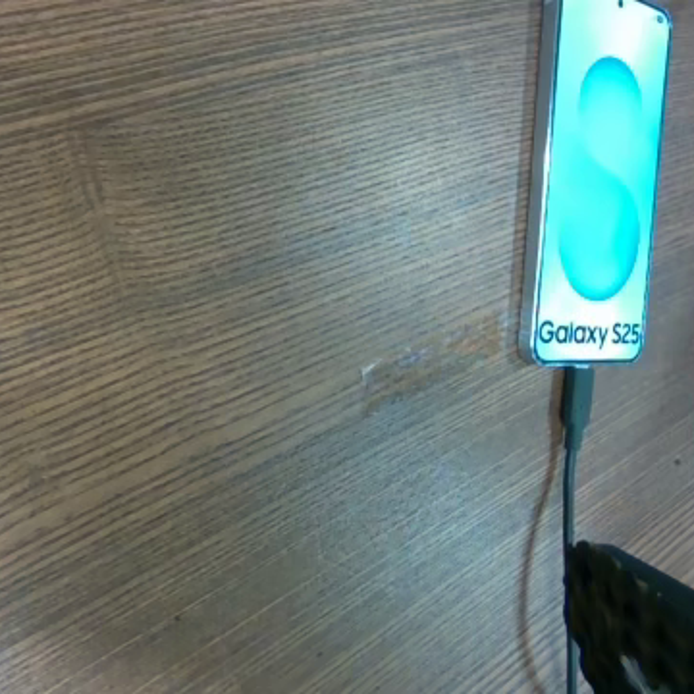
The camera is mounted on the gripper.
tool-frame planar fingertip move to the phone	12 cm to the right / 8 cm up
sensor-to-phone distance	23 cm
